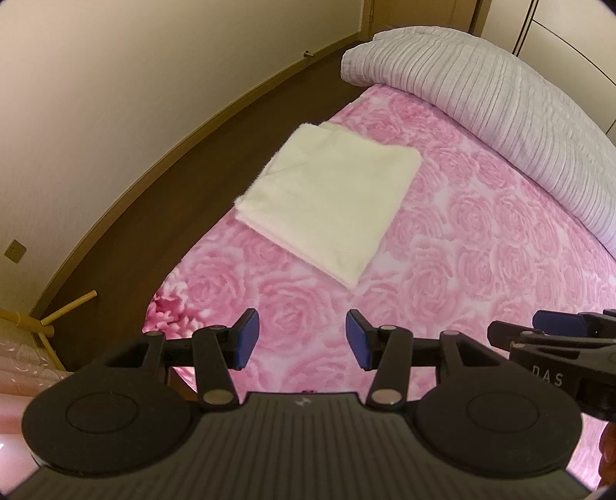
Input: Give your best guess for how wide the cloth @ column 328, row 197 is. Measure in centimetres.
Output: 25.4 cm
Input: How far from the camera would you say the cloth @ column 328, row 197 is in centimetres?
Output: 51.0 cm
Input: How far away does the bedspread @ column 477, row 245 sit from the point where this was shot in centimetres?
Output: 49.4 cm
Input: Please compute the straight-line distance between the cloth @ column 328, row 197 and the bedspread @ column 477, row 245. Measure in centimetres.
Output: 32.0 cm
